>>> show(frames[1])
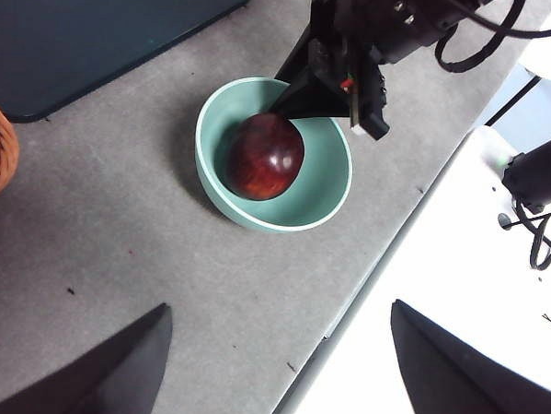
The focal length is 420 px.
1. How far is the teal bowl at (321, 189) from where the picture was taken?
326 millimeters
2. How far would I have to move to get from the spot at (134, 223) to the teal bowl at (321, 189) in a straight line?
140 millimeters
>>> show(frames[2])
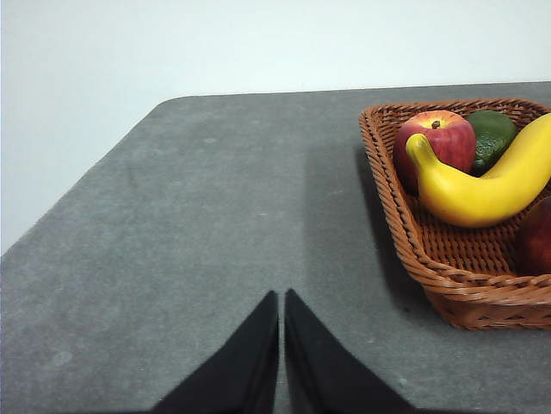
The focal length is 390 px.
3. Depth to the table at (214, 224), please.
362 millimeters
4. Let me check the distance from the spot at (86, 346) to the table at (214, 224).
146 millimeters
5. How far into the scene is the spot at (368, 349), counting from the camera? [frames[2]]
241 millimeters
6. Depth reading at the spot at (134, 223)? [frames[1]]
295 millimeters
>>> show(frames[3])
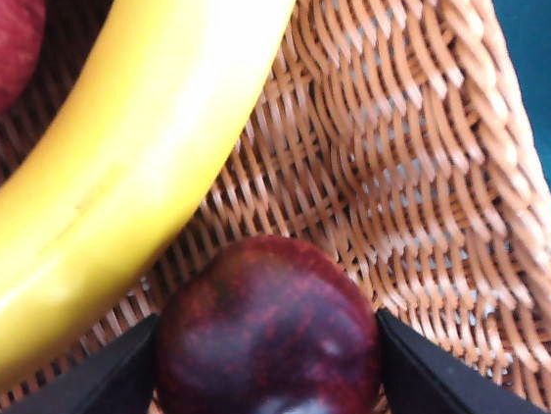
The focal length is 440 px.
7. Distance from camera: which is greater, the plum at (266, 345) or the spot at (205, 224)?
the spot at (205, 224)
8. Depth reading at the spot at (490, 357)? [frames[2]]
232 millimeters
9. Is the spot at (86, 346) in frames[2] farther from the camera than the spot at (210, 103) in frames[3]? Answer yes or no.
yes
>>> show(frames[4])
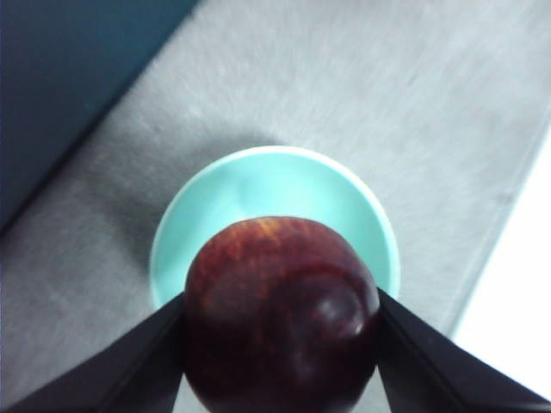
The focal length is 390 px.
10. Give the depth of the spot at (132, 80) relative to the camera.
240 millimeters
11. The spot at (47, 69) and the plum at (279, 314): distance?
223 millimeters
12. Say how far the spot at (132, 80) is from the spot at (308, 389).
216 millimeters
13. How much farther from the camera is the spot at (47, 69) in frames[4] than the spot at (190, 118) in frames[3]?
127 millimeters
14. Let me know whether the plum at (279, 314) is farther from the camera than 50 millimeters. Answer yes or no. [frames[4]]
yes
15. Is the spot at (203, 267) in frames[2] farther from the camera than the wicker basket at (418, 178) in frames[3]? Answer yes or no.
yes
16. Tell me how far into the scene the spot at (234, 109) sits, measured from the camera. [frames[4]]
252 millimeters
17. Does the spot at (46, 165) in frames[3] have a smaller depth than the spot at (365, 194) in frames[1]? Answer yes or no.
yes
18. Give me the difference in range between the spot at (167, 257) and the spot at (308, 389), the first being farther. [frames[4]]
103 millimeters
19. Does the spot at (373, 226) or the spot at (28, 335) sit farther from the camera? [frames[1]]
the spot at (373, 226)
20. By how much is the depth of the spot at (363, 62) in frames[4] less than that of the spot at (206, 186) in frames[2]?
150 millimeters
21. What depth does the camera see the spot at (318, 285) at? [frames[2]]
289 millimeters
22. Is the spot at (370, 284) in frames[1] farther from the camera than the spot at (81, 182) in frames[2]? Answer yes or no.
no
